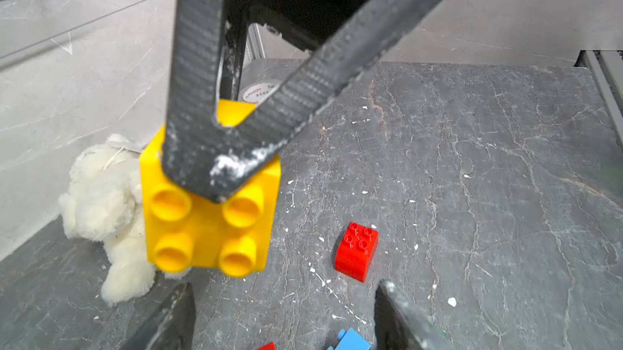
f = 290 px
A guess about which side of the yellow brick at [200, 233] the plush toy is on turned out correct. Which side was guessed, right or left?
Answer: left
When painting this scene from back to front, would the plush toy be painted before the yellow brick at [200, 233]?
Answer: yes
So that the arms' paths don't cross, which object should the left-hand arm in the image handle, the plush toy or the yellow brick at [200, 233]?
Answer: the plush toy
